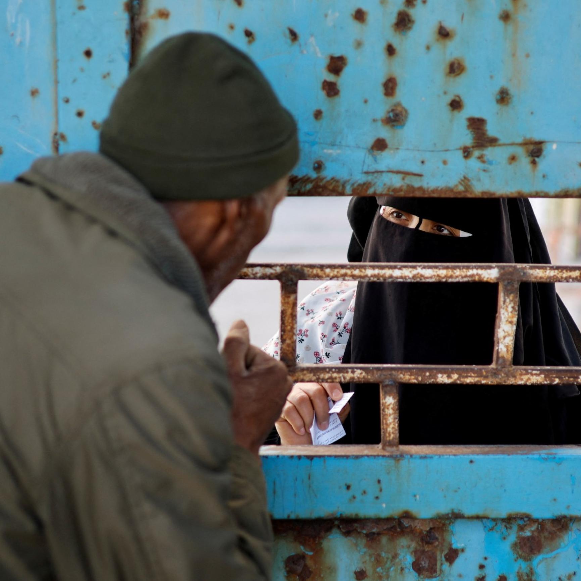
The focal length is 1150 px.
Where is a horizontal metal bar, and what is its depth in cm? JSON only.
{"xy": [444, 273], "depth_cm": 141.7}
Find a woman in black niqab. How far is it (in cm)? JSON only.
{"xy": [466, 332], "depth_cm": 177.5}
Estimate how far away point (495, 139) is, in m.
1.404
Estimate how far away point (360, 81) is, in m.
1.392
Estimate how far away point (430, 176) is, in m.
1.405
